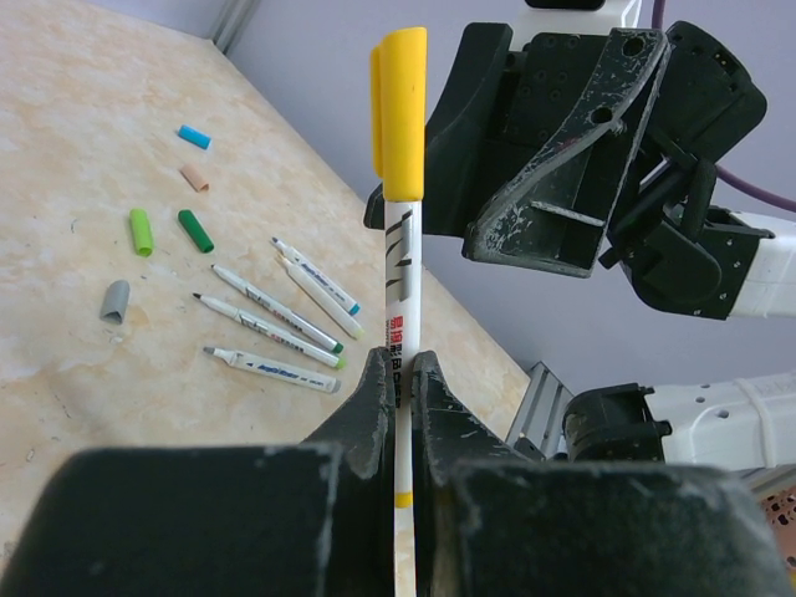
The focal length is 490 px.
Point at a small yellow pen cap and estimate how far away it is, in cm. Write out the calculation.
Pixel: (399, 65)
Edges: (399, 30), (399, 200)
Apparent size = 200 - 30 = 170 px
Real size ~ 4.0 cm
Depth = focal length * real size / apparent size = 490 * 4.0 / 170 = 11.5 cm
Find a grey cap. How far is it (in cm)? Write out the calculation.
Pixel: (117, 295)
Edges: (110, 321), (120, 280)
Apparent size = sqrt((120 - 110)**2 + (321 - 280)**2) = 42 px
Real size ~ 2.9 cm
Depth = focal length * real size / apparent size = 490 * 2.9 / 42 = 33.8 cm
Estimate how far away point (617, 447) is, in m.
0.358
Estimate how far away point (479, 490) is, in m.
0.033
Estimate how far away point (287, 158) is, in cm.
64.2
